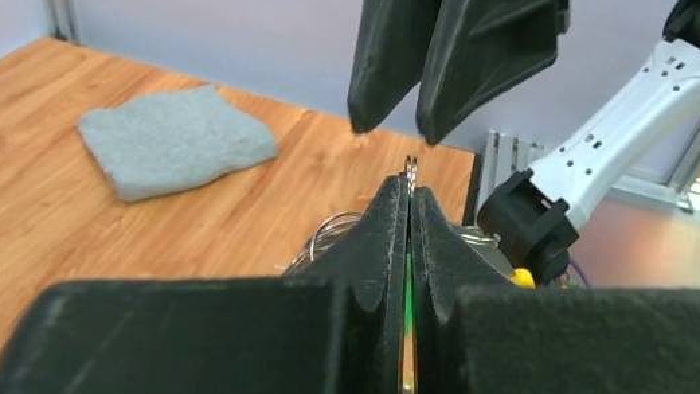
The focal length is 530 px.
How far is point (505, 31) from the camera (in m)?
0.184
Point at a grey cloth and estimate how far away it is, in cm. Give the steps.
Position in the image: (165, 143)
Edge pixels: (98, 161), (255, 118)
Apparent span = √((255 − 98)² + (161 − 118)²) = 163 px
Real span ≈ 19.1 cm
Depth = focal length × real span ÷ apparent span = 530 × 19.1 ÷ 163 = 62.1 cm
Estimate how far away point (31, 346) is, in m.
0.032
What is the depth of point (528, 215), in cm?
47.9
